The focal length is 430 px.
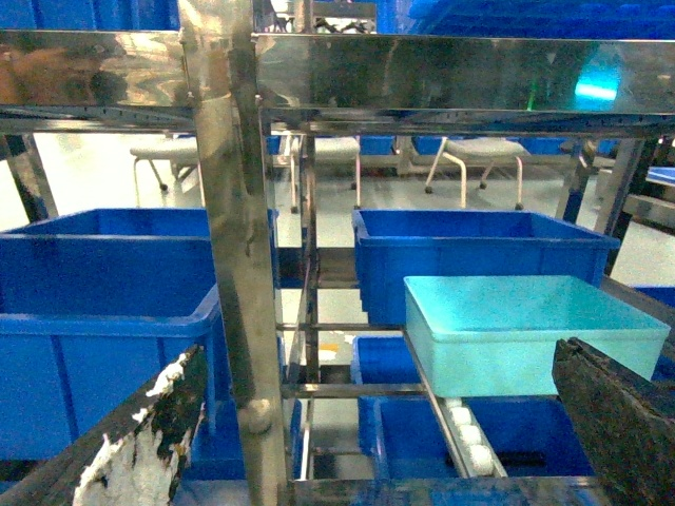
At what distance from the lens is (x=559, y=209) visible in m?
1.10

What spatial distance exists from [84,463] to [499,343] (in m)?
0.54

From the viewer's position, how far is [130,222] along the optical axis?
1.07m

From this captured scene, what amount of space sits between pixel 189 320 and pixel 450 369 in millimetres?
342

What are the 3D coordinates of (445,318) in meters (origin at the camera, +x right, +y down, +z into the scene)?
(0.185, 0.107, 0.788)

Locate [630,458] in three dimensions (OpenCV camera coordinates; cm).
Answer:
(5.3, 3.7, 7.9)

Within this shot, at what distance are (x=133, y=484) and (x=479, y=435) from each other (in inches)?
20.20

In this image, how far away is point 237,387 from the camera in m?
0.32

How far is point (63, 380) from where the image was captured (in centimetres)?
40.6

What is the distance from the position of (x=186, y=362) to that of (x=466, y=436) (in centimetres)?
50.2

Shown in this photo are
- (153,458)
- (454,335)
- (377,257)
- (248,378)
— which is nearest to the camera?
(153,458)

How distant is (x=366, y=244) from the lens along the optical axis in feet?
2.52

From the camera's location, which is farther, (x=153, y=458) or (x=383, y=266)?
(x=383, y=266)

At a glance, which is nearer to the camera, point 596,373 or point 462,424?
point 596,373

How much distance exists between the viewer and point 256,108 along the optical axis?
232mm

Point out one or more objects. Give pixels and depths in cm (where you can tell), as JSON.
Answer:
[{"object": "upright post", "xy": [237, 274], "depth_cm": 27.3}, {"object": "turquoise bin", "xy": [533, 317]}]

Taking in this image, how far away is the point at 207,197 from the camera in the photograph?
0.829ft

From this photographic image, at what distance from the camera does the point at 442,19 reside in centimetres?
25.0
